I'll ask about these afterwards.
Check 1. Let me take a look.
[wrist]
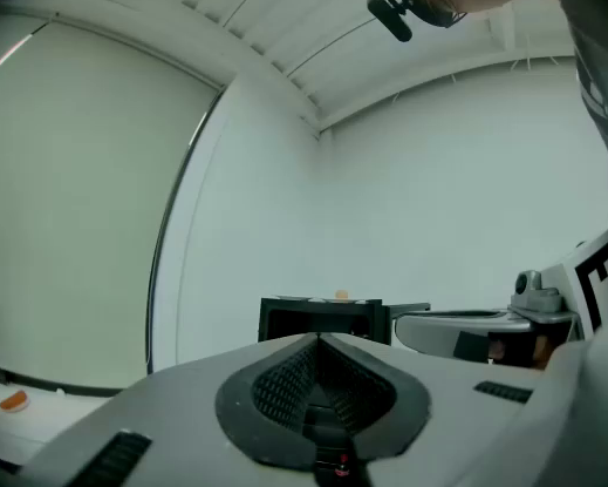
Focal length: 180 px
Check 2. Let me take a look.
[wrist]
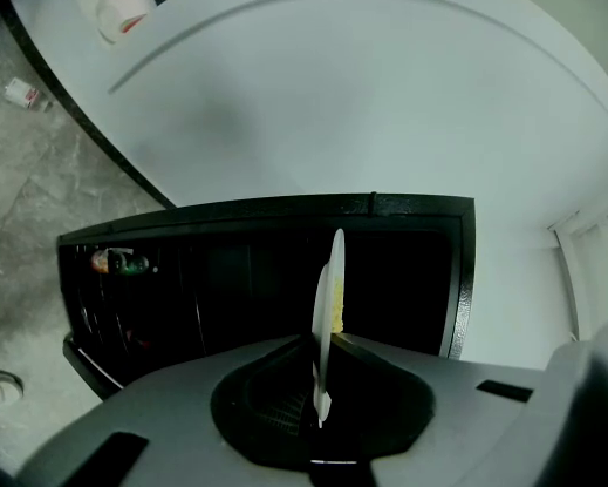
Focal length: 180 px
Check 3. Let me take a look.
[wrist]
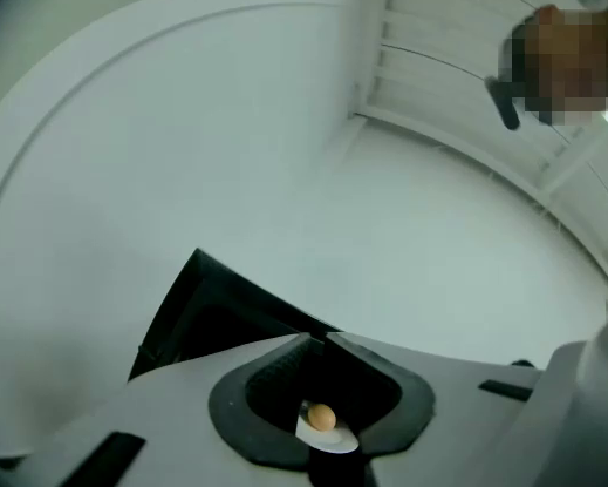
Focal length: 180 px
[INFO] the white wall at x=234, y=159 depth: 0.645m
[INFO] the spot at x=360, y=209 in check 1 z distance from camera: 1.349m
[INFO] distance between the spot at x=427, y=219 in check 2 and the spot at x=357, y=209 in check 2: 0.066m
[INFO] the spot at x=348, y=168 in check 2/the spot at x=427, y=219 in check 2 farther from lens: the spot at x=348, y=168 in check 2
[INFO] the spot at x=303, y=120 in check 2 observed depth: 0.376m
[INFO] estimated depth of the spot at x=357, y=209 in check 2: 0.152m
